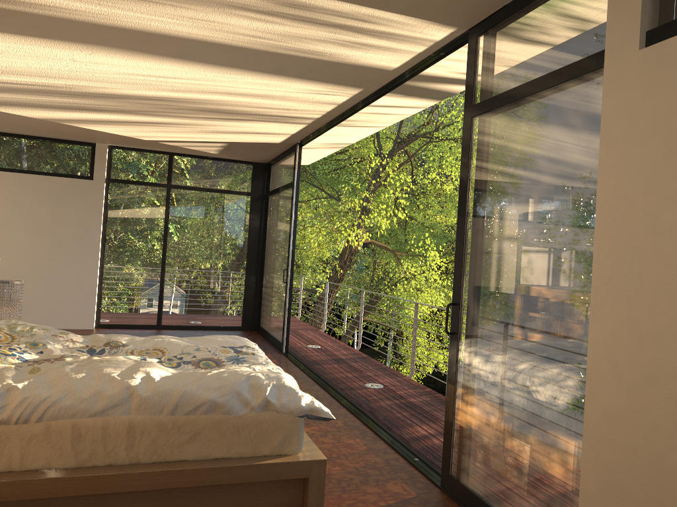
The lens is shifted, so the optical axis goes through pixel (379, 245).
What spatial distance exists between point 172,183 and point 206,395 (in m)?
6.17

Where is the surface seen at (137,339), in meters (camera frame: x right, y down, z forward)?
(-1.50, 0.59, 3.62)

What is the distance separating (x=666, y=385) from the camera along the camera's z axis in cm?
179

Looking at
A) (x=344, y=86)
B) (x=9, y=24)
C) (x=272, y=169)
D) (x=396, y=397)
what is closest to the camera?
(x=9, y=24)

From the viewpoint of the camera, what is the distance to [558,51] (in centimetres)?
244

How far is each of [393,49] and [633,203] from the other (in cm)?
194

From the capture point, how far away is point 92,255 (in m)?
7.75

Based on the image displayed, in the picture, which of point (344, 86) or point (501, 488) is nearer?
point (501, 488)

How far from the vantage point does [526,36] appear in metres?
2.67

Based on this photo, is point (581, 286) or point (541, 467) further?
point (541, 467)

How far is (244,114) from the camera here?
4979 mm

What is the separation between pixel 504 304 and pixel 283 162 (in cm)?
544

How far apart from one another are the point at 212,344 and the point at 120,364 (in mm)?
1007

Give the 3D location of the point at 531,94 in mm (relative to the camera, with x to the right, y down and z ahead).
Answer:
(679, -668, 2599)

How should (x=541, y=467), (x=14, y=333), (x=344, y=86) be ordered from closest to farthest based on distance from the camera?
(x=541, y=467)
(x=14, y=333)
(x=344, y=86)

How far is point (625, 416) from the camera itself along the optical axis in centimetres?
193

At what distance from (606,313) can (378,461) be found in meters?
1.95

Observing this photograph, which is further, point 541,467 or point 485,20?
point 485,20

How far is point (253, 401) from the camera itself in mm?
2704

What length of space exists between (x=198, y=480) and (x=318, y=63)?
2.43m

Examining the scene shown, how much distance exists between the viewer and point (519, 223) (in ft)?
8.60

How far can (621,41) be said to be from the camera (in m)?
2.06

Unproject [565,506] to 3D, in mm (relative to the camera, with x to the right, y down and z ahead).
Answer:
(705, 992, 2217)
